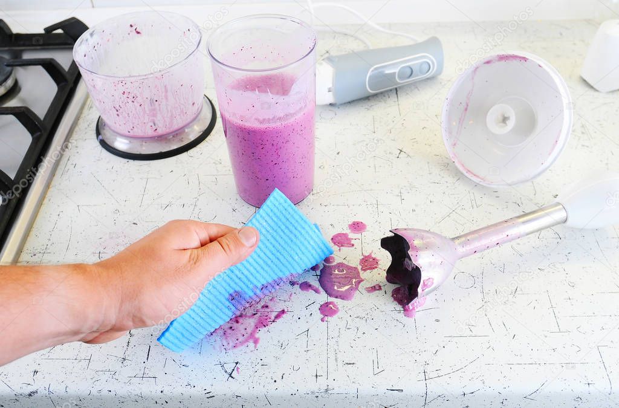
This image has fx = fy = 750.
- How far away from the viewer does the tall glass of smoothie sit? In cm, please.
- 62.6 cm
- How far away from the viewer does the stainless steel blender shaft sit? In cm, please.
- 63.8 cm
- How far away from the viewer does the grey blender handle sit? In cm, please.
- 77.9 cm
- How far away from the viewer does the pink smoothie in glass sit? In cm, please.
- 64.1 cm
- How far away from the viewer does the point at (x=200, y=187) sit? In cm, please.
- 71.8 cm
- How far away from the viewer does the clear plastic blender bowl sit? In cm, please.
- 69.4 cm
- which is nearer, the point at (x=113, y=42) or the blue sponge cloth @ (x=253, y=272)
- The blue sponge cloth @ (x=253, y=272)
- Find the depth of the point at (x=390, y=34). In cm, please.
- 88.1 cm
